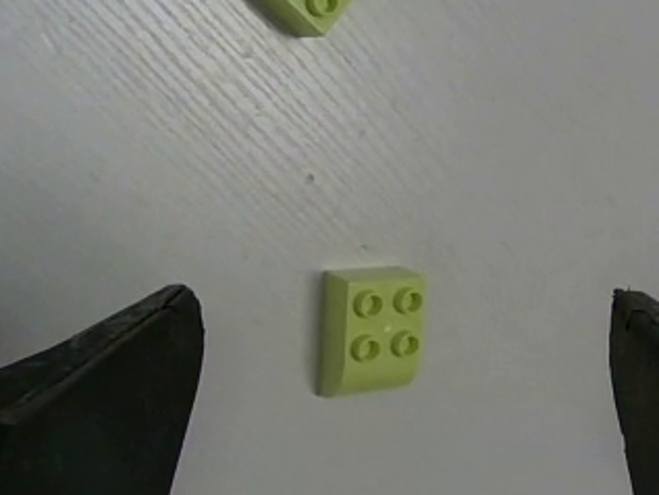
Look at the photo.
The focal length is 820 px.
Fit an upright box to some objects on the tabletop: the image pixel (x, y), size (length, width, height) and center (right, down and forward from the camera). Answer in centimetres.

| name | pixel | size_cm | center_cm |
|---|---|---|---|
| light green toy brick | [373, 325] | [4.6, 3.4, 2.3] | [1.4, 2.8, 29.7] |

